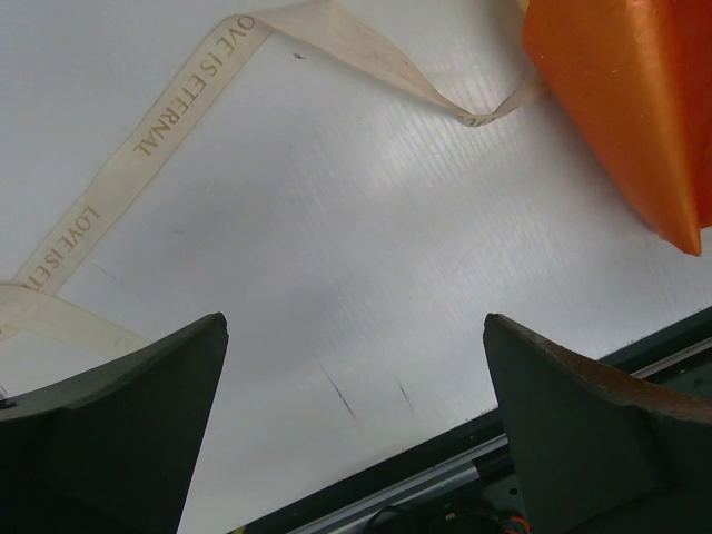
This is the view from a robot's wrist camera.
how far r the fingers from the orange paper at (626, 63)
approx 19.0 centimetres
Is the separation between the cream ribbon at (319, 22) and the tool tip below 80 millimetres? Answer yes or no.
no
